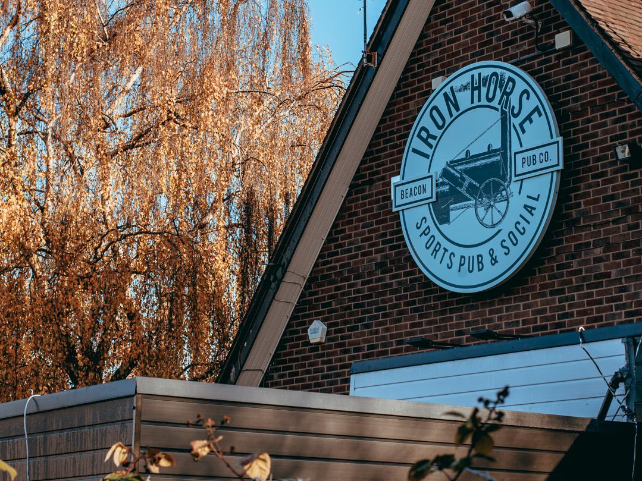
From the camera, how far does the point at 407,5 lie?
13.7 meters

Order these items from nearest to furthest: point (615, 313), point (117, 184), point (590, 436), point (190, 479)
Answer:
point (190, 479) < point (590, 436) < point (615, 313) < point (117, 184)

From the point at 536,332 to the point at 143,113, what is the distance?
8.18 metres

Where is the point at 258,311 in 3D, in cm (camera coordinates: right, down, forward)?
(-71, 82, 1467)

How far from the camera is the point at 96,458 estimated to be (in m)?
6.42

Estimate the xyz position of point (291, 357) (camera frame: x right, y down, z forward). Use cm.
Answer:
(-34, 134, 1471)

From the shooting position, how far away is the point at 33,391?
1552 cm

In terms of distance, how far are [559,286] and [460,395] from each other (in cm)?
240

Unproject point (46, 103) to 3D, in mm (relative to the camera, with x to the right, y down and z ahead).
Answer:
(-3617, -1811, 16851)

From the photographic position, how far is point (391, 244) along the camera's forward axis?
13727mm

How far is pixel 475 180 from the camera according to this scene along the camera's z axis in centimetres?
1262

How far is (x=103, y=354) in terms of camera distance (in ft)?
53.2

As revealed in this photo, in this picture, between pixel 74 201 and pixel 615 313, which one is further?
pixel 74 201

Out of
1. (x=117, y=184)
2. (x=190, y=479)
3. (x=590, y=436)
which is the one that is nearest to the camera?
(x=190, y=479)

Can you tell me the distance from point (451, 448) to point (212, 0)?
487 inches

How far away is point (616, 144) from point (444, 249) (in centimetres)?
223

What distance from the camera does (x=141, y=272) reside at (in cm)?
1657

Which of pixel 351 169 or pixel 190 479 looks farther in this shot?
pixel 351 169

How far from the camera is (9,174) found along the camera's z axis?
52.0 ft

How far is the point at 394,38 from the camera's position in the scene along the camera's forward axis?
1370 cm

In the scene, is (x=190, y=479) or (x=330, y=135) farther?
(x=330, y=135)

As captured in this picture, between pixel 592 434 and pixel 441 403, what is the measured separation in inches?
74.3

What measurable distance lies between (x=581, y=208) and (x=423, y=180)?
6.81 feet
